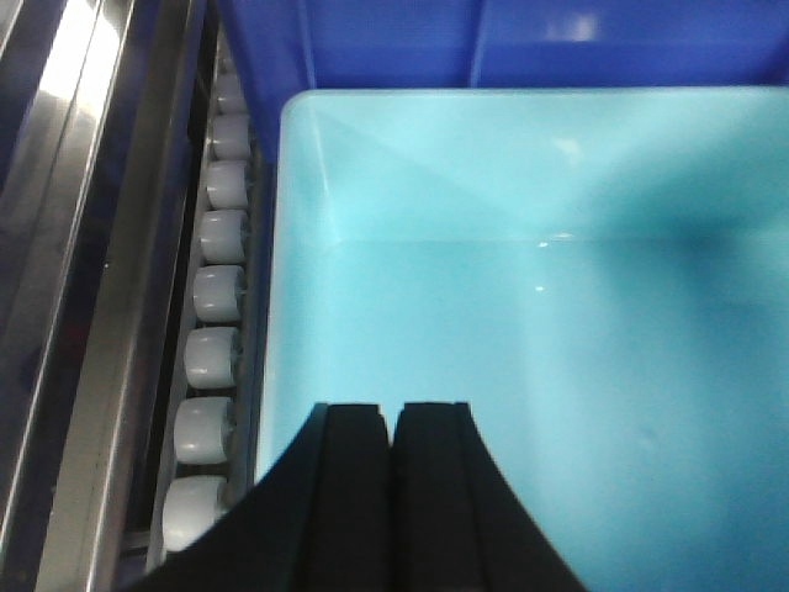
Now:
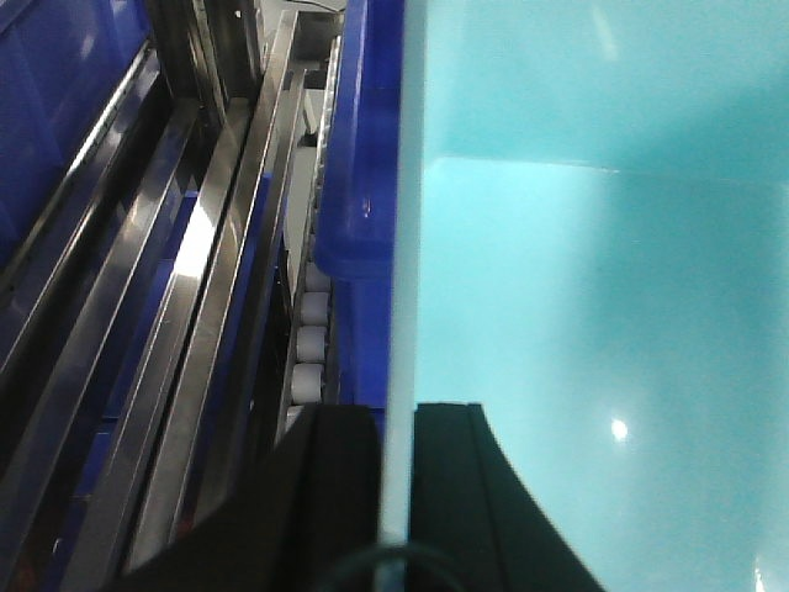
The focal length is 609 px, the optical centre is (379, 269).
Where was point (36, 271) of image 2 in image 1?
out of view
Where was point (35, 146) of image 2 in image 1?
out of view
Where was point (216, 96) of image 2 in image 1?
out of view
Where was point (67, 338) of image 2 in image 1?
out of view
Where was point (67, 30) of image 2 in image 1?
out of view
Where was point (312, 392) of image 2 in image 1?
[236, 191]
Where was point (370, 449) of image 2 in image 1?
on the gripper
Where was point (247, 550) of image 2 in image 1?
on the gripper
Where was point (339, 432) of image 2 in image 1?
on the gripper
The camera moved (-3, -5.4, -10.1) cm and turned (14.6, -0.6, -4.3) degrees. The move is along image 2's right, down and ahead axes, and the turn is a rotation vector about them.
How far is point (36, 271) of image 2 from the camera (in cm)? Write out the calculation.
In image 1: out of view, so can't triangulate
Depth ≈ 46.4 cm
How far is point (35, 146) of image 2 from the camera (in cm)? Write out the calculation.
In image 1: out of view, so can't triangulate
Depth ≈ 52.3 cm
